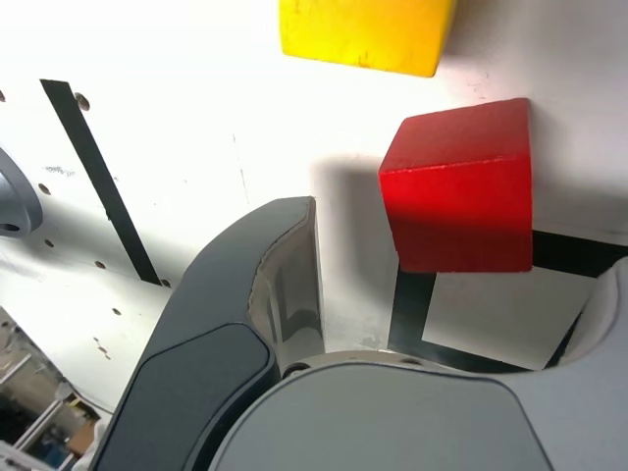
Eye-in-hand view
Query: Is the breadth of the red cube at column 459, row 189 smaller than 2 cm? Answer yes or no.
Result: no
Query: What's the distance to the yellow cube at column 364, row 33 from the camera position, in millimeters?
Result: about 89 mm
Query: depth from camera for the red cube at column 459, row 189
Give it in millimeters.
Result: about 106 mm
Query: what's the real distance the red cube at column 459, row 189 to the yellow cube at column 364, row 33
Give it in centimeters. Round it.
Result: about 5 cm
